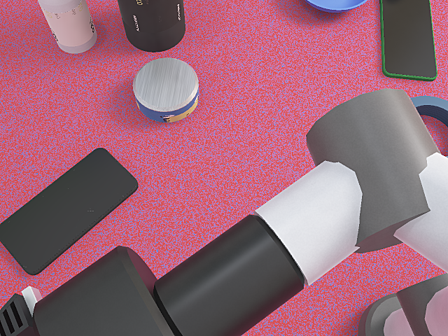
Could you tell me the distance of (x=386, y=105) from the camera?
23.9 centimetres

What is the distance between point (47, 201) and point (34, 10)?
0.32 m

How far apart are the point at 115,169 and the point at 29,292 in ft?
1.06

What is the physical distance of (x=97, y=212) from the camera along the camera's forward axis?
548 millimetres

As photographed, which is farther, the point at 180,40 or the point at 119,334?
the point at 180,40

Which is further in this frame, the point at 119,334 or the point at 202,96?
the point at 202,96

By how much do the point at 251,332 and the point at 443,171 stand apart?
1.111 feet

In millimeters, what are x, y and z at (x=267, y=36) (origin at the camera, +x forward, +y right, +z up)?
(678, 64, 193)

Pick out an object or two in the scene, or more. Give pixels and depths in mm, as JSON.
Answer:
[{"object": "can", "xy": [166, 89], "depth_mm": 592}]

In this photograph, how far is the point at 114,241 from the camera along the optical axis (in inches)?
21.31

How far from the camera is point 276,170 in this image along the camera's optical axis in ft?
1.92

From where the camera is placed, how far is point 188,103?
23.25 inches

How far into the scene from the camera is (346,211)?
0.750 ft

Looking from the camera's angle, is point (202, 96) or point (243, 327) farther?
point (202, 96)

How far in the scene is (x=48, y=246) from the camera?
529 mm

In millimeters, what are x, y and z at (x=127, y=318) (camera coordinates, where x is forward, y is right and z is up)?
(220, -46, -72)

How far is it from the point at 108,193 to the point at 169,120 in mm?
122

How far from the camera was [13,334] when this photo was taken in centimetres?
24.4
